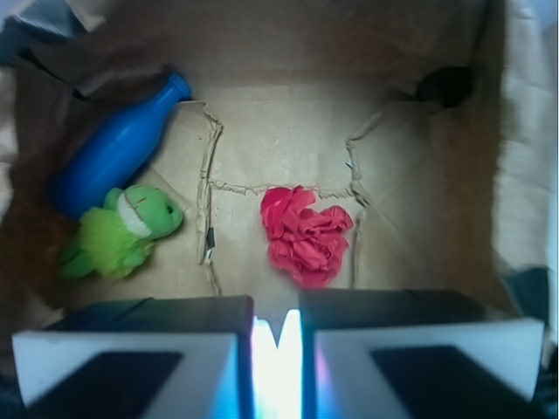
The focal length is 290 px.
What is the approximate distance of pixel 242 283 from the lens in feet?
0.642

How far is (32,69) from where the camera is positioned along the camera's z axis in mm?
134

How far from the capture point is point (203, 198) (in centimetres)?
19.4

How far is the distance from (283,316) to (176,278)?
0.077m

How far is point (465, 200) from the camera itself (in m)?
0.176

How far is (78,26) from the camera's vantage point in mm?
102

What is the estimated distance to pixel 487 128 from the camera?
14.1cm

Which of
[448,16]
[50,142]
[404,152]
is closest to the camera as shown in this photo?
[448,16]

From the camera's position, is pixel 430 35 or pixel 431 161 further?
pixel 431 161

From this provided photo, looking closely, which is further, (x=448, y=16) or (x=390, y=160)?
(x=390, y=160)

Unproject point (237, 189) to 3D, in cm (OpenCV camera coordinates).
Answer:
(-2.0, -1.6, 19.9)

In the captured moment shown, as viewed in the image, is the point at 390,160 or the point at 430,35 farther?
the point at 390,160

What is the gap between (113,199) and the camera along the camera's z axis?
0.564 feet

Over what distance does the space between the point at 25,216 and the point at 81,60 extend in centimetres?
9.6

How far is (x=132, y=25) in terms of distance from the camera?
0.474ft

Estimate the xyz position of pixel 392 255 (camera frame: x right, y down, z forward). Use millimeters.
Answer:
(87, 28, 195)

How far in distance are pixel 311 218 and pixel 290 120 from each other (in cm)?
7.1

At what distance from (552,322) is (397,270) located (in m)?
0.115

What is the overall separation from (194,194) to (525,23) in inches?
7.30

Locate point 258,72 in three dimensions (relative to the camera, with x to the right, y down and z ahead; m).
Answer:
(-0.004, -0.096, 0.193)

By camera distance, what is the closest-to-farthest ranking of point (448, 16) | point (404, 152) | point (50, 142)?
point (448, 16) < point (50, 142) < point (404, 152)

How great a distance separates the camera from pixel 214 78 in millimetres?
196

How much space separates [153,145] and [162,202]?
41 mm
